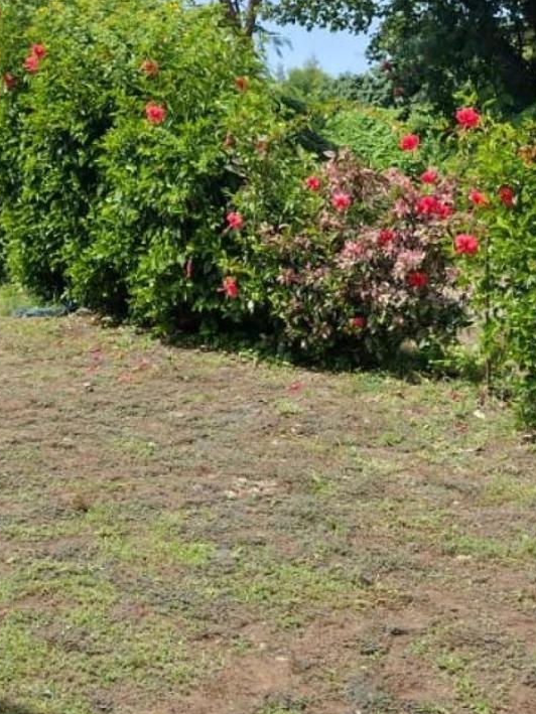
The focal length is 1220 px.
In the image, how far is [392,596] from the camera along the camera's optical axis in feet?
12.7

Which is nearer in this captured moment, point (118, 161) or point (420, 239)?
point (420, 239)

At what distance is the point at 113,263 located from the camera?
8.06 m

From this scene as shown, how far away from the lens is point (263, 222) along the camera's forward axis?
702cm

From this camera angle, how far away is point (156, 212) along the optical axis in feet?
25.2

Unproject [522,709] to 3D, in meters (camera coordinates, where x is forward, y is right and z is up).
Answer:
(3.17, 0.63, -0.87)

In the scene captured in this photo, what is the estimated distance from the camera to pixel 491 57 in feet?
56.1

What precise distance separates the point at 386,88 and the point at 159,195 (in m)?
12.6

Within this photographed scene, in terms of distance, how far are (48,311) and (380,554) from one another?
17.1ft

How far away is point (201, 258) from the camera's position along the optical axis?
748 centimetres

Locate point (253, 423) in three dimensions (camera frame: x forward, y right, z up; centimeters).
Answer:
(591, -7, -31)

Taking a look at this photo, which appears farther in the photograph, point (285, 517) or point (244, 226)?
point (244, 226)

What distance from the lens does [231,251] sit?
731cm

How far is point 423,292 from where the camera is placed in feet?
22.0

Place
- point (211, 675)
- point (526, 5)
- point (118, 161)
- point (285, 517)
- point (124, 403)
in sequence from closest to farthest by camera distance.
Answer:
point (211, 675), point (285, 517), point (124, 403), point (118, 161), point (526, 5)

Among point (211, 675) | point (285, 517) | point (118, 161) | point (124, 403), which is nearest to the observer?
point (211, 675)

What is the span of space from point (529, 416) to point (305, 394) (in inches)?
51.2

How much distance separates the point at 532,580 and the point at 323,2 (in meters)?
15.4

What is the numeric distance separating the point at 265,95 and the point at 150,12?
1229mm

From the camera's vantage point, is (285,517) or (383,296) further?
(383,296)

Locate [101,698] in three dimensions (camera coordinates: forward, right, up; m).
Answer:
(3.20, -0.42, -0.84)

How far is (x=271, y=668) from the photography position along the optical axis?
11.1 feet

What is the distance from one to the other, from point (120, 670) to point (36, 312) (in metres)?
5.85
